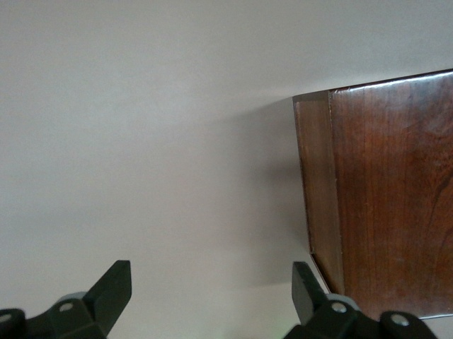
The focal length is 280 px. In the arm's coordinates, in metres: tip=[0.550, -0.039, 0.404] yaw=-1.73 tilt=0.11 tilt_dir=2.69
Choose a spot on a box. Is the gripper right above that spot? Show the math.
Box: at (390, 205)
Where the gripper would land: (230, 164)
Offset right in the image ≈ 0.215 m
Offset up in the image ≈ -0.022 m
Image right, in the arm's axes = (cos(yaw), sin(yaw)) = (cos(-1.73), sin(-1.73)) = (-0.159, -0.987)
Image up, in the arm's axes = (-sin(yaw), cos(yaw)) = (0.987, -0.159)
Move = offset right * image right + offset up * image up = 0.215 * (-0.159, -0.987) + (-0.022) * (0.987, -0.159) = (-0.056, -0.209) m
New position = tip + move = (0.550, -0.039) + (-0.056, -0.209) = (0.494, -0.248) m
Length of the move = sqrt((-0.056)^2 + (-0.209)^2) = 0.216 m
Lined up (within 0.02 m)? 0.216 >= 0.02, so no
